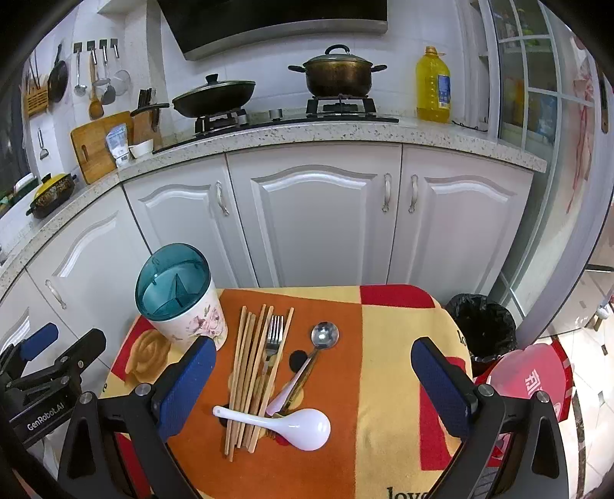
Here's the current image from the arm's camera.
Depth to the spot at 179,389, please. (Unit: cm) 7.1 cm
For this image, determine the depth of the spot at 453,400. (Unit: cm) 6.5 cm
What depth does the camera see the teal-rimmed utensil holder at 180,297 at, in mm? 317 mm
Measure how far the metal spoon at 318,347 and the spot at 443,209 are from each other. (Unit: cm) 51.1 cm
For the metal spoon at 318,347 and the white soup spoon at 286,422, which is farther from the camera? the metal spoon
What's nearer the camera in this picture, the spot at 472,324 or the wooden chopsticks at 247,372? the wooden chopsticks at 247,372
